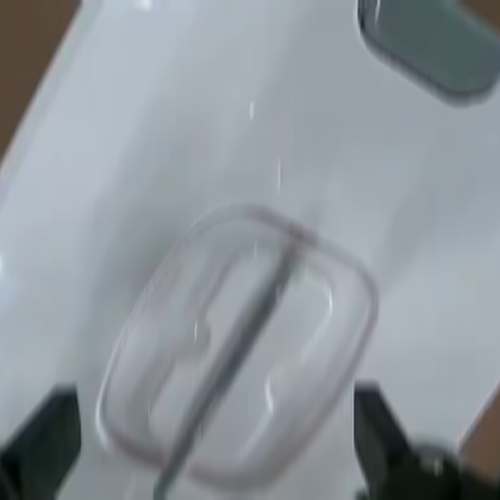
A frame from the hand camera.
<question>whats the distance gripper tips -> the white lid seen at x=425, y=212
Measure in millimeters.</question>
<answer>108 mm.</answer>
